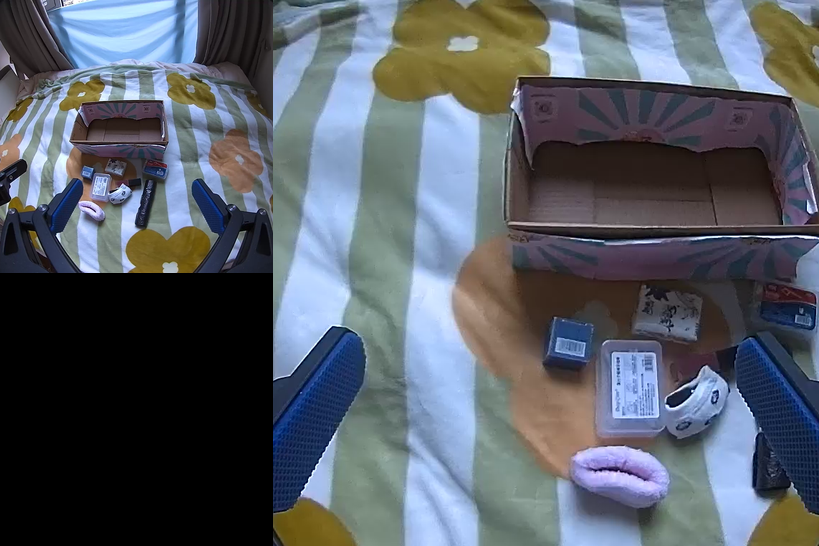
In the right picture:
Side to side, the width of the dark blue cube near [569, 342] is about 1.7 inches.
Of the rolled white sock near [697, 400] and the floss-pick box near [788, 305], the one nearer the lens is the rolled white sock.
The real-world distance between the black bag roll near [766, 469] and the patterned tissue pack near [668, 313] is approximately 7.5 inches.
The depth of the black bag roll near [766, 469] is 12.7 inches.
